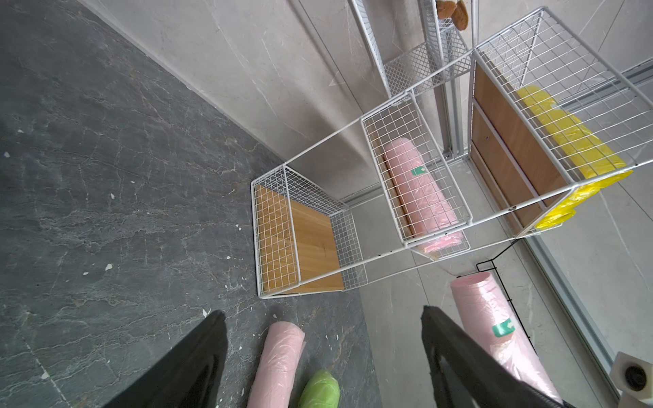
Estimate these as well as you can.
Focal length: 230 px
Operator: If this image were projected onto a thin screen and watched from in front of the screen, would the teal sticker at pixel <502, 329> appear to the right or left of the green roll at pixel <316, 391>?
Robot: right
Operator: Hooking the teal sticker at pixel <502, 329> and towing it rightward across the picture would take it which way, toward the centre or away from the centre?
Robot: away from the centre
Operator: Gripper shoves the pink roll at pixel <284, 342> sideways, camera view: which way does it go, right or left?
Robot: left
